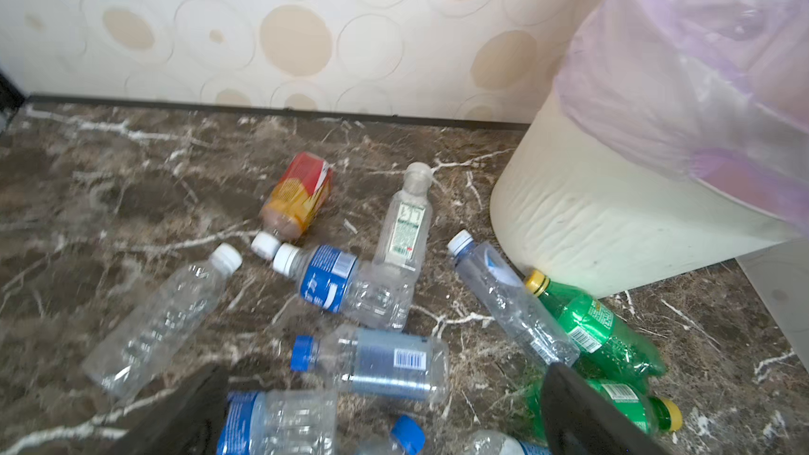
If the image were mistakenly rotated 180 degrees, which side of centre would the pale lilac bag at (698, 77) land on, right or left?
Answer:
left
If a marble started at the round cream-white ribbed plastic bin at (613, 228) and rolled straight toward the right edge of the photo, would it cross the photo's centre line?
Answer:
no
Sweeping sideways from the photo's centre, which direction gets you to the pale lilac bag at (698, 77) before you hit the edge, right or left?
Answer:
right
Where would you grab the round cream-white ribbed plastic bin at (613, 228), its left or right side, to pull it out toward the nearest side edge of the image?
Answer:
right
